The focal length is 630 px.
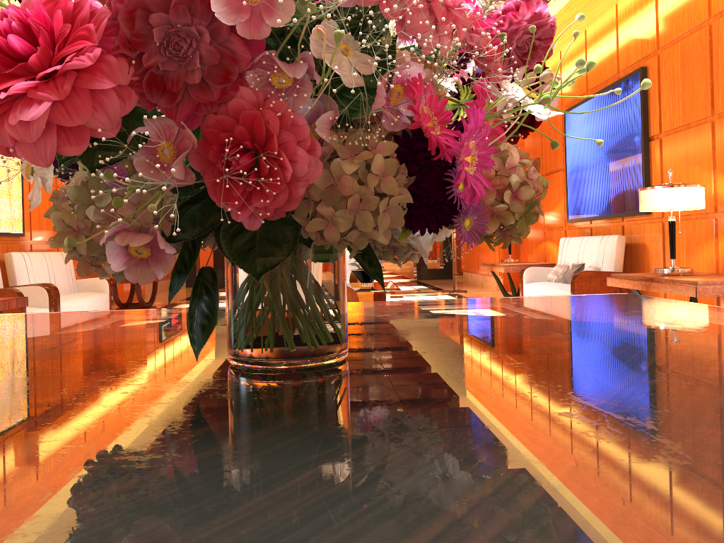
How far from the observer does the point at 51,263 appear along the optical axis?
7742 mm

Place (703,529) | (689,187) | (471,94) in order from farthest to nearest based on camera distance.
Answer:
1. (689,187)
2. (471,94)
3. (703,529)

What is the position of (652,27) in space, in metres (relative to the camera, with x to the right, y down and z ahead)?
(2.80, -2.11, 6.03)

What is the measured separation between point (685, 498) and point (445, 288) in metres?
12.8

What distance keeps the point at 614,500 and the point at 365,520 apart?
126 millimetres

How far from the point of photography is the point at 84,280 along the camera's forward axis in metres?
8.45

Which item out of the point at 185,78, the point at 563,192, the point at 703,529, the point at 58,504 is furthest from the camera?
the point at 563,192

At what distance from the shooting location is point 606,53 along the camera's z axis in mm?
7024

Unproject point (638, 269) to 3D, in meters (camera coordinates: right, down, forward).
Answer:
(2.84, 0.24, 6.44)

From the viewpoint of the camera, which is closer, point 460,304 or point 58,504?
point 58,504

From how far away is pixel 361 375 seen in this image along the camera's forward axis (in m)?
0.64

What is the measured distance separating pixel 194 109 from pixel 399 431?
30 cm

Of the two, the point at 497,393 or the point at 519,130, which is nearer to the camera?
the point at 497,393

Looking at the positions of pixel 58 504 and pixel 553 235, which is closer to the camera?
pixel 58 504

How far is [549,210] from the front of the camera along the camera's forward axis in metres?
8.93

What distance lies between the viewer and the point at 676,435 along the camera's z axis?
0.42 m

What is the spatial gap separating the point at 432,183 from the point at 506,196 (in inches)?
3.4

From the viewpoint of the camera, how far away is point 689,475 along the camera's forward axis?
34 centimetres

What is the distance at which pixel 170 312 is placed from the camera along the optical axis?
137cm

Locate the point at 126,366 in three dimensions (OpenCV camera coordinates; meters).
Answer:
(-0.27, 0.14, 0.73)

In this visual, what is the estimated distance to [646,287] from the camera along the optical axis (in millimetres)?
4576

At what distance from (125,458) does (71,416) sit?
0.46 ft

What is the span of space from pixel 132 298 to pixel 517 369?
33.7ft
